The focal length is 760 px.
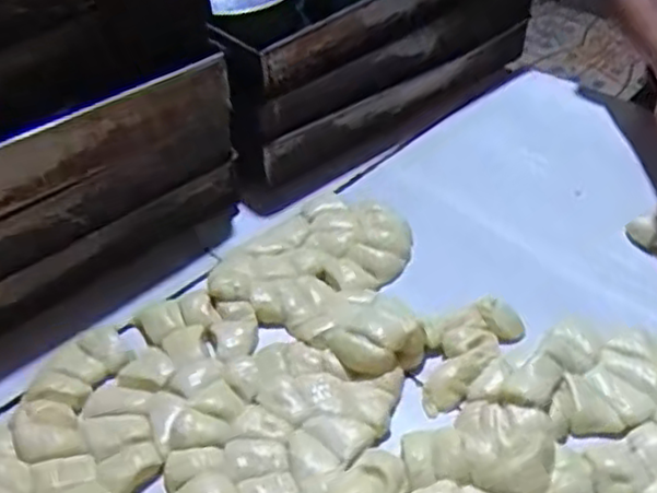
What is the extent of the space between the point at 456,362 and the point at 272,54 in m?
0.338

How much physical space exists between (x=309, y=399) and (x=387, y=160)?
34.7 cm

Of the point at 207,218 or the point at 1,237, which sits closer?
the point at 1,237

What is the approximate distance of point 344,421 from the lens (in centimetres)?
56.4

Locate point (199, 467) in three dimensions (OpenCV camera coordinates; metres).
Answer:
(-0.092, 0.157, 0.539)

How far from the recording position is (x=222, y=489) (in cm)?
52.3

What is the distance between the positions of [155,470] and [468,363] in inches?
9.89

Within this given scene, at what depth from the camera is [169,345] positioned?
631mm

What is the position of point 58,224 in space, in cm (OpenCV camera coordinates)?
(-22.5, -1.8, 63.5)

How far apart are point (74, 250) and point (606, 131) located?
0.579 meters

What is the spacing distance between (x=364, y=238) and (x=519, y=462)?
26.1 centimetres

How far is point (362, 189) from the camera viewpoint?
807 mm

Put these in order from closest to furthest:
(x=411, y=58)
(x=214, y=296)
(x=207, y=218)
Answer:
(x=214, y=296)
(x=207, y=218)
(x=411, y=58)

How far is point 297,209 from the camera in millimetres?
779

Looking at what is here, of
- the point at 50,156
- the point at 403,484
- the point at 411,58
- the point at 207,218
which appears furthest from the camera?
the point at 411,58

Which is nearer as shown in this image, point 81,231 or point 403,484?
point 403,484

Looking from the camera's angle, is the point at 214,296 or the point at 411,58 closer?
the point at 214,296

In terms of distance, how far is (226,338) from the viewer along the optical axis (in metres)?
0.630

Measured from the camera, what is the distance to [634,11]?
0.762 metres

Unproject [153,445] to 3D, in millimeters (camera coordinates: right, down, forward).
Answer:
(-129, 146, 557)

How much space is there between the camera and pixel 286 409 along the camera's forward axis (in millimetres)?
576

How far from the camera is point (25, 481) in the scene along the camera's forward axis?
52.7cm

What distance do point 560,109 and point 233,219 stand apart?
403mm
